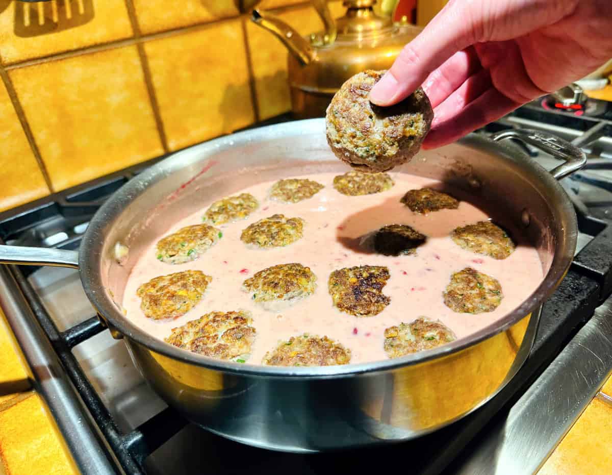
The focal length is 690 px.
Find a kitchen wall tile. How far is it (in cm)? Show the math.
Pixel: (88, 114)
Edges: (9, 74), (162, 151)
Size in the image = sqrt((162 - 9)^2 + (151 - 74)^2) = 171 px
Physical size ≈ 14.4 cm
Distance from the camera = focal length * physical size / size in the image = 690 * 14.4 / 171 = 58.1 cm
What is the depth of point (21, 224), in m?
0.548
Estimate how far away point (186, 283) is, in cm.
46.7
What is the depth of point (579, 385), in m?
0.395
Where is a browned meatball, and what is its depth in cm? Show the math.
Pixel: (376, 125)
Edges: (325, 119), (427, 132)
Size in the image = sqrt((427 - 325)^2 + (132 - 119)^2) = 103 px
Physical size ≈ 6.2 cm
Distance from the camera = focal length * physical size / size in the image = 690 * 6.2 / 103 = 41.5 cm
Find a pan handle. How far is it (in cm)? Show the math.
Pixel: (550, 148)
Edges: (498, 132), (584, 165)
Size in the image = sqrt((584 - 498)^2 + (165 - 132)^2) = 92 px
Physical size ≈ 5.9 cm
Distance from the camera = focal length * physical size / size in the image = 690 * 5.9 / 92 = 44.3 cm
